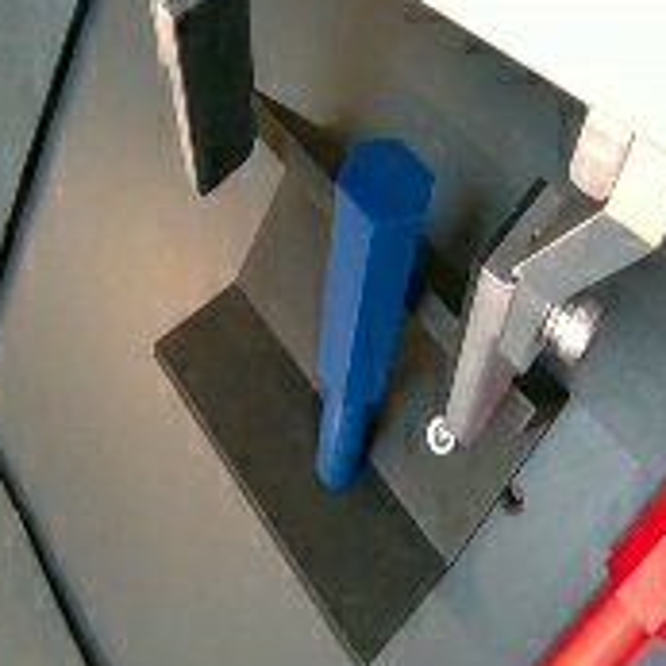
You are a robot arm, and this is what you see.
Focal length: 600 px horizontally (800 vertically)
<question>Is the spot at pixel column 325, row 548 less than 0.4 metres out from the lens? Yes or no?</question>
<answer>Yes</answer>
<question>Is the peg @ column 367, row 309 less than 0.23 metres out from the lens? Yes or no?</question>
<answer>Yes</answer>
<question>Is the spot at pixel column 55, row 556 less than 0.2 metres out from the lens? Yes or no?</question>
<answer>No</answer>
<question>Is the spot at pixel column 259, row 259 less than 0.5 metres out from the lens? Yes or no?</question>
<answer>Yes</answer>
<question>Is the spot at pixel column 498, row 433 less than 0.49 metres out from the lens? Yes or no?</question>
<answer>Yes</answer>
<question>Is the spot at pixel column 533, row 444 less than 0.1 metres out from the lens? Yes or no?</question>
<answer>No</answer>
